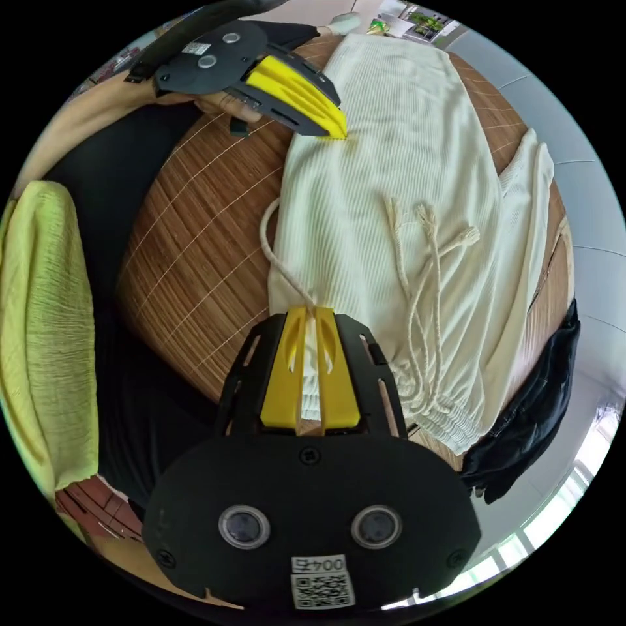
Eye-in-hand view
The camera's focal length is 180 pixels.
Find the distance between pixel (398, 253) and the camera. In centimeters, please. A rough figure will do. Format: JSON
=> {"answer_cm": 17}
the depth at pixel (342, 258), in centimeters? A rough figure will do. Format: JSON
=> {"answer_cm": 16}
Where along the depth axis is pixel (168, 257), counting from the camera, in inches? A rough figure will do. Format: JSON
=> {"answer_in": 7}
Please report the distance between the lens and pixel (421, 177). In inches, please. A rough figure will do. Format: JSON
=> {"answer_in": 6}
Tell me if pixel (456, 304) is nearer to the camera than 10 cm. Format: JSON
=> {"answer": false}
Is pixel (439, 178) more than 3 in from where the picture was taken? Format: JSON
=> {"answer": true}
